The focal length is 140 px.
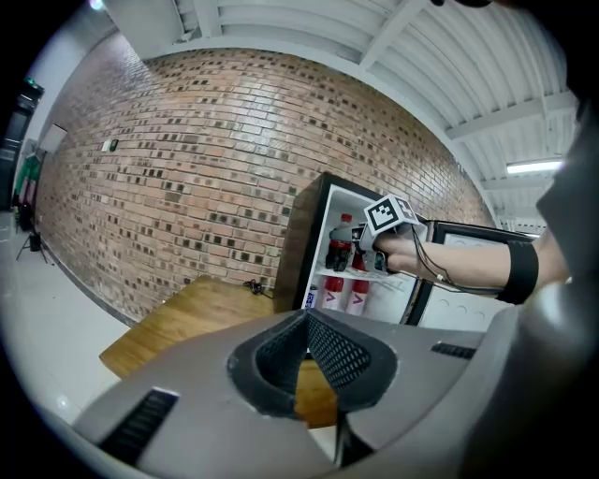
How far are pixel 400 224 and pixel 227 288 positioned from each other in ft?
2.367

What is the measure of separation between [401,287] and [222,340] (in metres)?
0.555

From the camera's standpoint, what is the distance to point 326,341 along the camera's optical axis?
0.079 meters

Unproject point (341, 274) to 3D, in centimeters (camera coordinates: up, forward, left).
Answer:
(-9.8, 35.8, -10.5)

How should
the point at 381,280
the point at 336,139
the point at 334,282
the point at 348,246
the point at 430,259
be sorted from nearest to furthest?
the point at 430,259 < the point at 348,246 < the point at 381,280 < the point at 334,282 < the point at 336,139

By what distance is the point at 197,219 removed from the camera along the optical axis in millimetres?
693

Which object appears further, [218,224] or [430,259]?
[218,224]

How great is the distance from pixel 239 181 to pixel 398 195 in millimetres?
1108

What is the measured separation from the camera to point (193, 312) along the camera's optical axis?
15.15 inches

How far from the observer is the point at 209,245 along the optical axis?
0.720 metres

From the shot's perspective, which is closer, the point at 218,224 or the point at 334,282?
the point at 334,282

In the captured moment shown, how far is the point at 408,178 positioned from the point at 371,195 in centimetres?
102.6

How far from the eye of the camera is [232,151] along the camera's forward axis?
2.254 feet

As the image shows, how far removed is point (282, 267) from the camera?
1.727 ft

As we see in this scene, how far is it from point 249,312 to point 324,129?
108.7cm

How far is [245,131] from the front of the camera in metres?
0.685

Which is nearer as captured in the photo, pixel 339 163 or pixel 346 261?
pixel 346 261

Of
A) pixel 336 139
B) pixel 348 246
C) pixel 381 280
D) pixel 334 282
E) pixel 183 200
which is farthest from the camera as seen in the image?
pixel 336 139

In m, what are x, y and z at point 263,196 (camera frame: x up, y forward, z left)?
(0.227, 0.755, 0.211)

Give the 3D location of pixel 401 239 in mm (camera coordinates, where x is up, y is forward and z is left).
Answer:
(-4, 238, -191)

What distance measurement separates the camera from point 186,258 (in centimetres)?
69.8

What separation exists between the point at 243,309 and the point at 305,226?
43.0cm

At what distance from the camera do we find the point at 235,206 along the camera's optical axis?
0.729 meters
